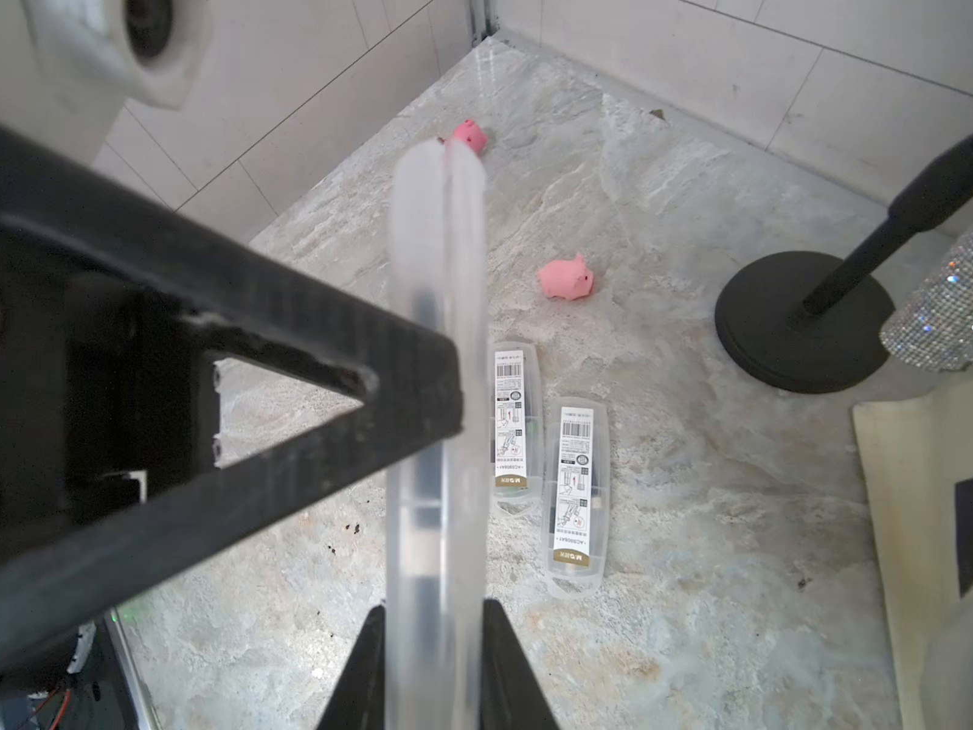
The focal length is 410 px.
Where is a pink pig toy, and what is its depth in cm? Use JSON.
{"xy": [565, 277], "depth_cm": 37.3}
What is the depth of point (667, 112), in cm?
44.5
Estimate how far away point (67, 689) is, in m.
0.34
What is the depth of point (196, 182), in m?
0.50
